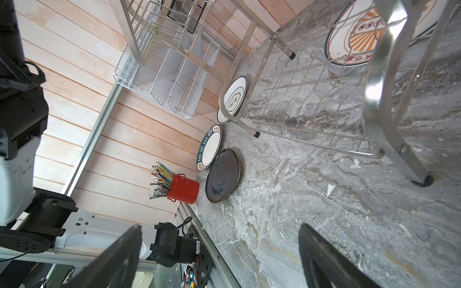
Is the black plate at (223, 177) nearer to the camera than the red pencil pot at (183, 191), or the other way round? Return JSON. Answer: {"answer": "black plate"}
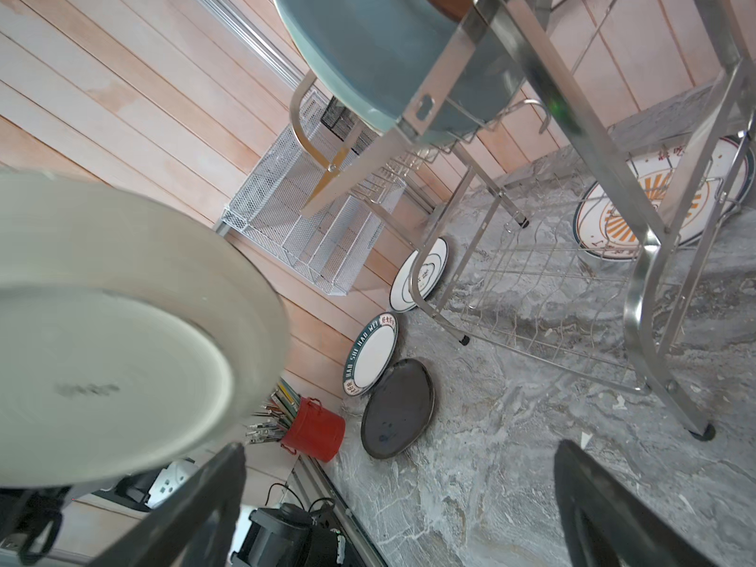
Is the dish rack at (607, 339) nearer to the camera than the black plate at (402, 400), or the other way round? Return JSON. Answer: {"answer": "dish rack"}
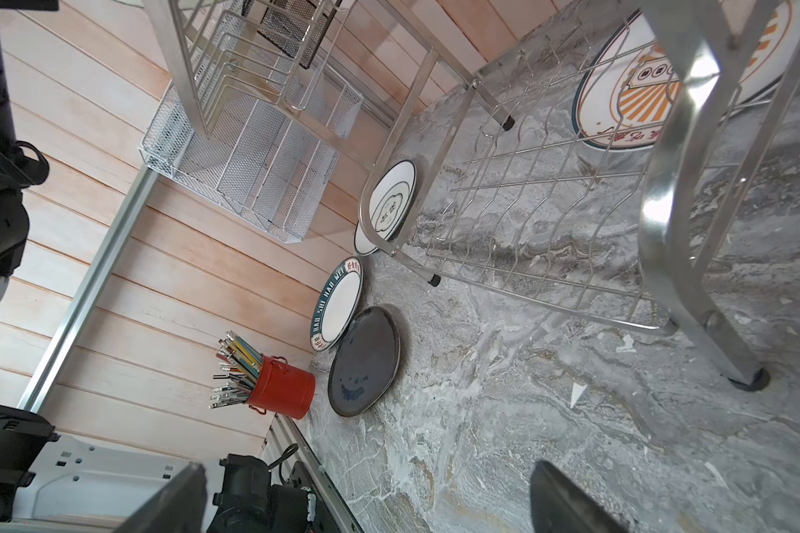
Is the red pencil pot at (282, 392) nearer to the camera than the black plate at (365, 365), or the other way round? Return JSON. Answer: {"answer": "black plate"}
